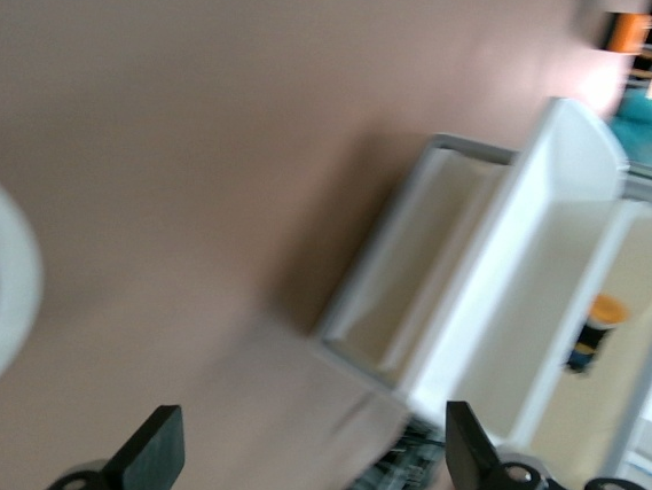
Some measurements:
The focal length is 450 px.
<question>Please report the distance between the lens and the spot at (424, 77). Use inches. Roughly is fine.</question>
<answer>It's about 18 inches away.</answer>
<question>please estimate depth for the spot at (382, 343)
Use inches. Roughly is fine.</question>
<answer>The spot at (382, 343) sits about 19 inches away.</answer>
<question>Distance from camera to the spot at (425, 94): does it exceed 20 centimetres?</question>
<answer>yep</answer>
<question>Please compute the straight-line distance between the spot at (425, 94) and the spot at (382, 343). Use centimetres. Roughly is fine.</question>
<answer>~27 centimetres</answer>
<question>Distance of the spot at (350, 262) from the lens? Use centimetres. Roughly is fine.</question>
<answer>The camera is 48 centimetres from the spot at (350, 262).</answer>
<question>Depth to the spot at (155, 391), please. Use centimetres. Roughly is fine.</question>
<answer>34 centimetres.</answer>
